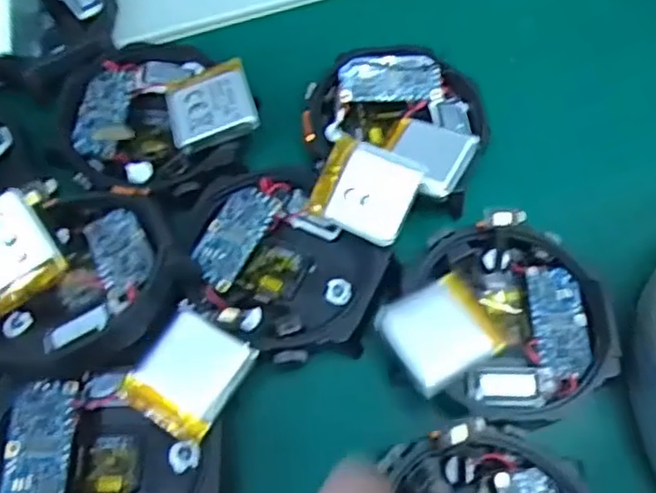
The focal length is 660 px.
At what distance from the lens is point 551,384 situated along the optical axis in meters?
0.15

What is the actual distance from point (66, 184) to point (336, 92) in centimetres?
7.6

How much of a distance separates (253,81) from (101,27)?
48 millimetres

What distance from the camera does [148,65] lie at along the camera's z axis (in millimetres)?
188

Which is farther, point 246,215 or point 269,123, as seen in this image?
point 269,123

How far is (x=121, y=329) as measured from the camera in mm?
143

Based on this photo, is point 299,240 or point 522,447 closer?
point 522,447

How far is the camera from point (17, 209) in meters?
0.15

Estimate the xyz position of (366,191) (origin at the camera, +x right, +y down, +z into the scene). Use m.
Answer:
(0.009, -0.013, 0.160)

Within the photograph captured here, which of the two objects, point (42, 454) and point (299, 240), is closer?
point (42, 454)

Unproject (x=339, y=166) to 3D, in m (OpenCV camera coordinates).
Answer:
(0.003, -0.020, 0.163)

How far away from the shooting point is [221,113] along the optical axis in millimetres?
171

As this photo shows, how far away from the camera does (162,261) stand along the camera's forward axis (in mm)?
147

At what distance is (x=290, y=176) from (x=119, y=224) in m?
0.04

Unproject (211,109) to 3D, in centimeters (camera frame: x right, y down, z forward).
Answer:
(-3.1, -3.6, 17.2)

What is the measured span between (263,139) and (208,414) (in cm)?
8.0

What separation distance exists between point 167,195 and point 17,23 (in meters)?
0.06

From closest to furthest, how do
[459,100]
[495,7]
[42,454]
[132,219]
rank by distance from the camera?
[42,454] < [132,219] < [459,100] < [495,7]

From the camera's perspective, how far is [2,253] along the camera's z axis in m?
0.15

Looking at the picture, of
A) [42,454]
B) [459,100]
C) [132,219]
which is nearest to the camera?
[42,454]

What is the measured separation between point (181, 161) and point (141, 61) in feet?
0.13

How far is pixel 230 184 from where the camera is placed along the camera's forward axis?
170 mm

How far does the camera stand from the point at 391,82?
18.5 cm
